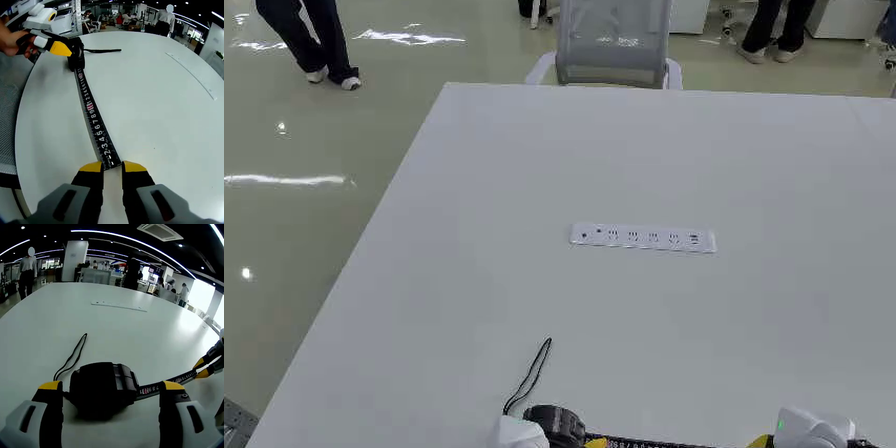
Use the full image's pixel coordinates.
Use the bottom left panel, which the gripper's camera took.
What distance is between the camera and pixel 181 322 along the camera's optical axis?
550 mm

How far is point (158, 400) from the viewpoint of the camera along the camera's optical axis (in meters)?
0.143

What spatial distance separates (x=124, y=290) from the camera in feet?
2.684

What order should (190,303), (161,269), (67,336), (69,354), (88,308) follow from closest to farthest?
(69,354) → (67,336) → (88,308) → (161,269) → (190,303)

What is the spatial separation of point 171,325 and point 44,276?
6.312 meters

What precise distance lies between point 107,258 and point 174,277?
485.6 cm

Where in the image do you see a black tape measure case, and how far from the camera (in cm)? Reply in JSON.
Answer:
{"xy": [104, 385], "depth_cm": 8.1}

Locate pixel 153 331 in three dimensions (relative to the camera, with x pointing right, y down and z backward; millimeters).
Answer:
(155, -19, -343)

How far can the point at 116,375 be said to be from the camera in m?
0.089

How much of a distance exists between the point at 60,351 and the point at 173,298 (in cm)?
179.9

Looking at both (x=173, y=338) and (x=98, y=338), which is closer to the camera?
(x=98, y=338)

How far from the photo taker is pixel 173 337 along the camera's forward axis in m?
0.347

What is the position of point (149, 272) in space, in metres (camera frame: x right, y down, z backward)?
(1.322, -2.326, -2.841)

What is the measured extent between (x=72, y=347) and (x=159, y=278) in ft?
11.121

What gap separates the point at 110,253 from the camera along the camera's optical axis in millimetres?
4772

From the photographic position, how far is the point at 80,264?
8.503 ft

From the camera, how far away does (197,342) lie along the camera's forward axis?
37.7cm
